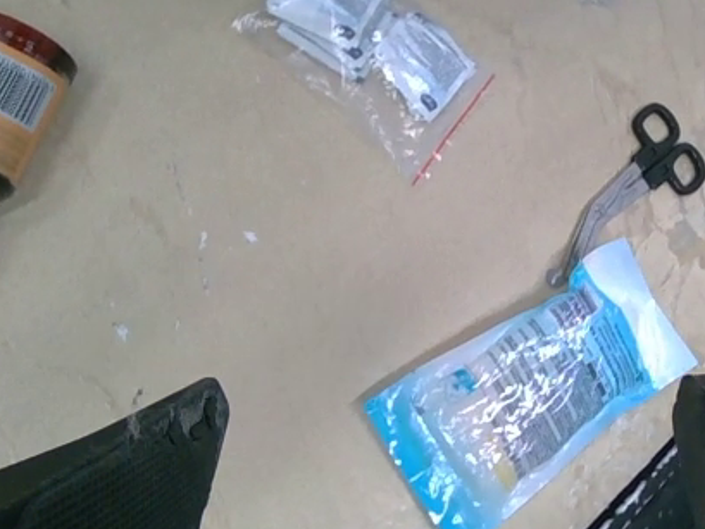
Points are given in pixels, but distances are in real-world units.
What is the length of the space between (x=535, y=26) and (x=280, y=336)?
0.240 metres

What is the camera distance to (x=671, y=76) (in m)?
0.459

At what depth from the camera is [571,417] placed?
38.2cm

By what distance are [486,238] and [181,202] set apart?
0.157 metres

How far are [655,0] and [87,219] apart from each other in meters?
0.369

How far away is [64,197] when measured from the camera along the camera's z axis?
0.358m

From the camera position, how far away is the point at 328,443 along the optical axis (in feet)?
1.197

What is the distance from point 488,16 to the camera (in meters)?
0.430

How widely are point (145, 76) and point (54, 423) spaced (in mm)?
162

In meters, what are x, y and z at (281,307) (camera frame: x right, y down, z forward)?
(-0.032, 0.021, 0.372)

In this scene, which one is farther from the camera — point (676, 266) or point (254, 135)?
point (676, 266)

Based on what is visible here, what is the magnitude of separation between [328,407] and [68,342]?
4.59 inches

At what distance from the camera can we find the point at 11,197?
1.158ft

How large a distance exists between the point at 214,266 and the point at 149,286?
3.0 cm

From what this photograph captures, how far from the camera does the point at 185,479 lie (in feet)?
0.446

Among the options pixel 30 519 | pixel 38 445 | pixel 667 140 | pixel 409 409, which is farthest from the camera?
pixel 667 140

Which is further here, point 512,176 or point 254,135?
point 512,176

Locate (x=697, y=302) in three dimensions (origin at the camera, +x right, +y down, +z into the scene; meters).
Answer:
(0.214, 0.024, 0.432)

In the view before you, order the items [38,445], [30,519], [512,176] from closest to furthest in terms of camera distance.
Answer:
[30,519] < [38,445] < [512,176]

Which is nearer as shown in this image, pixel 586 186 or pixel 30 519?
pixel 30 519

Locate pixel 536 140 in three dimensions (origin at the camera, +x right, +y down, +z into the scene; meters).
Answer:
(0.108, -0.073, 0.424)

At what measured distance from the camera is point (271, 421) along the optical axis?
14.21 inches

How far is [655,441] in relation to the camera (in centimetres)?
40.9
